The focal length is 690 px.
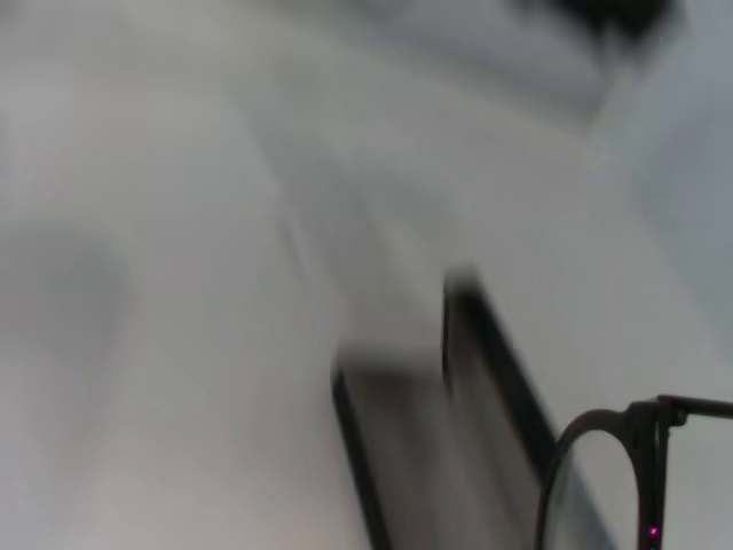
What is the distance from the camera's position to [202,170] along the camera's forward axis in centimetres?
42.2

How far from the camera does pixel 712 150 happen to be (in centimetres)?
60.5

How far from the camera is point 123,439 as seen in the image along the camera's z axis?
0.282 metres

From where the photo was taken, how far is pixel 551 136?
68.8 cm

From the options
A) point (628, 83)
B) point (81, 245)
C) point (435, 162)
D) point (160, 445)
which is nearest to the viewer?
point (160, 445)

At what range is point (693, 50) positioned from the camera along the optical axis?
0.645 m

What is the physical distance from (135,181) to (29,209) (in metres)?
0.061

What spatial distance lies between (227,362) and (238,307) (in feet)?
0.120

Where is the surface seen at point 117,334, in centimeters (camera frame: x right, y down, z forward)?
(-11.7, 2.6, 31.7)

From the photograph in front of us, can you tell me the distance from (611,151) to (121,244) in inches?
21.11

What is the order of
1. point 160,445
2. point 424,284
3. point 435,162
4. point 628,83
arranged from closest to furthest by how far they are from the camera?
point 160,445
point 424,284
point 435,162
point 628,83

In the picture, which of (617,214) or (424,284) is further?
(617,214)

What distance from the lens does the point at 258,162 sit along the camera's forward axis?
45.1cm

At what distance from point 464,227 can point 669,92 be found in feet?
0.996

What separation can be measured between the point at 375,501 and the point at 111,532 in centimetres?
11.1

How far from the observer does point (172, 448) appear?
289mm

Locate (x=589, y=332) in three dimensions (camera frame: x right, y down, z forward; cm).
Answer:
(14.8, 3.8, 47.9)

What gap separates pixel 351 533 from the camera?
0.980 feet

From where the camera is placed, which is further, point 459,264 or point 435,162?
point 435,162

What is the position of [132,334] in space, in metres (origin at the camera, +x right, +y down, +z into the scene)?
(-0.111, 0.026, 0.320)

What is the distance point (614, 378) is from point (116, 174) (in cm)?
33.1

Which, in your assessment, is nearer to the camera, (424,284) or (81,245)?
(81,245)

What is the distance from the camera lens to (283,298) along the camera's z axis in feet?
1.230
